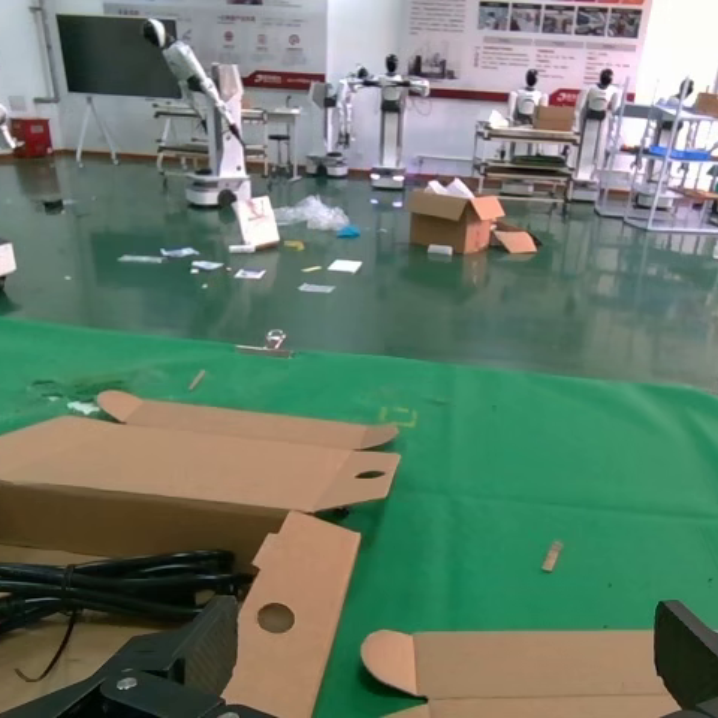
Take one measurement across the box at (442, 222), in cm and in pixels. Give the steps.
Physical size ≈ 54.2 cm
Opposite edges: (412, 220), (489, 226)
Size in pixels = √((489 - 412)² + (226 - 220)²) = 77 px
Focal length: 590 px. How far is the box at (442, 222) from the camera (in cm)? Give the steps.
Depth = focal length · physical size / size in pixels = 590 · 54.2 / 77 = 415.3 cm
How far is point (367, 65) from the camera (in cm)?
567.5
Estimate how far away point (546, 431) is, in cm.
61.4
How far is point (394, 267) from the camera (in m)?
3.76
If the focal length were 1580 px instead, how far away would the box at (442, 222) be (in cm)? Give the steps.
Depth = focal length · physical size / size in pixels = 1580 · 54.2 / 77 = 1112.2 cm
